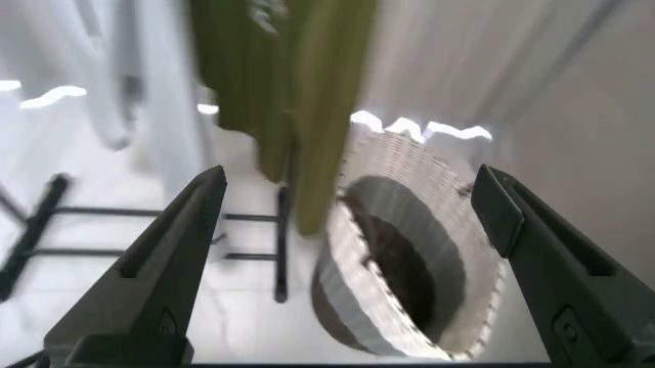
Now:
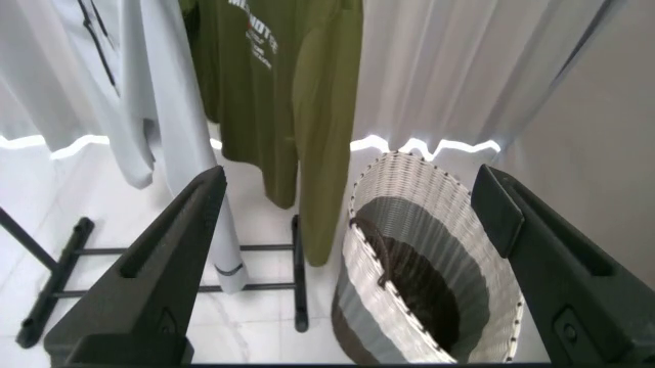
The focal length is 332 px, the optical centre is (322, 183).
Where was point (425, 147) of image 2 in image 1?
[416, 128]
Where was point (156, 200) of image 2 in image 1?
[133, 162]
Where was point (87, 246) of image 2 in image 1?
[62, 205]
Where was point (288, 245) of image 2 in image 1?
[272, 217]
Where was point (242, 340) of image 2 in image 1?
[220, 308]
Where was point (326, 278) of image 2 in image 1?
[308, 252]
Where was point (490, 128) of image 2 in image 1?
[480, 116]
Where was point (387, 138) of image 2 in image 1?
[379, 116]
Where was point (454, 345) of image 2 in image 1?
[428, 323]
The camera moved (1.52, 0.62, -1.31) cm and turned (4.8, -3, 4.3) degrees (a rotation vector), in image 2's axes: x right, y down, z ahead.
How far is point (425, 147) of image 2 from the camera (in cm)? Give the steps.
Match in image 1: (416, 128)
Lens distortion: small
With the camera's turn undone = (416, 128) rotated by (-4.8, 3, -4.3) degrees = (430, 148)
Disparity in x = 430 - 425 = 5 px, too small to triangulate
Estimated depth ≈ 166.1 cm
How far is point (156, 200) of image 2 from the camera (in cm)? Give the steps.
Match in image 1: (133, 162)
Lens distortion: small
With the camera's turn undone = (133, 162) rotated by (-4.8, 3, -4.3) degrees = (155, 203)
Disparity in y = 203 - 200 = 3 px, too small to triangulate
Estimated depth ≈ 123.4 cm
